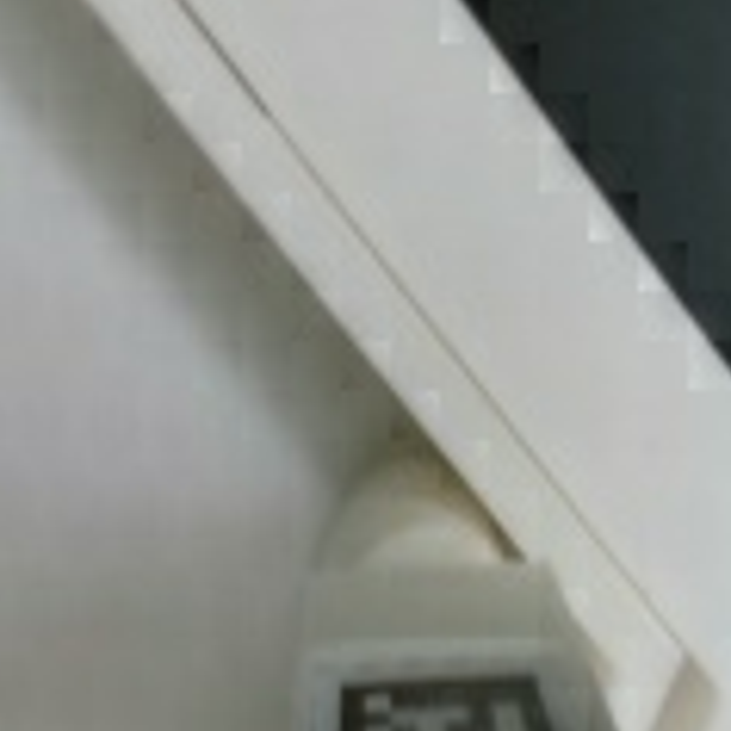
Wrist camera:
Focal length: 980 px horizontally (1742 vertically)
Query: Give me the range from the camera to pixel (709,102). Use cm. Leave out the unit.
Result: 15.2
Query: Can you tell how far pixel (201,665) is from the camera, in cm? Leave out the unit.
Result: 15.2
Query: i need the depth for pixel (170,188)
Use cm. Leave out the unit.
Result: 14.6
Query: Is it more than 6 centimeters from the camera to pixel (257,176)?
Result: Yep
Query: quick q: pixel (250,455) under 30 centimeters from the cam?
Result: Yep
